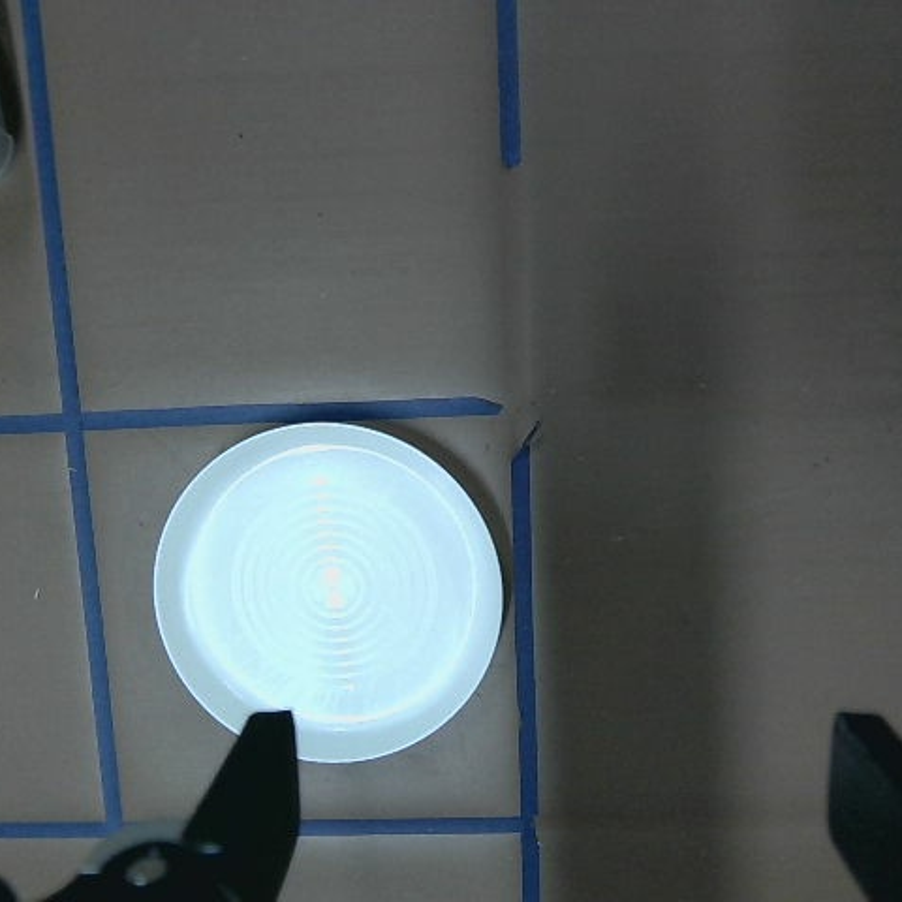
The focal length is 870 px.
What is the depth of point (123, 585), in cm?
47.5
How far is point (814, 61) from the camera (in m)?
0.418
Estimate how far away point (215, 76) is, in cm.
43.3
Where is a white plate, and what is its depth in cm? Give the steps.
Pixel: (327, 574)
Opposite edges: (168, 524), (491, 656)
Apparent span = √((491 − 168)² + (656 − 524)²) = 349 px
Real span ≈ 18.3 cm
Distance from the camera = focal length × real span ÷ apparent span = 870 × 18.3 ÷ 349 = 45.6 cm
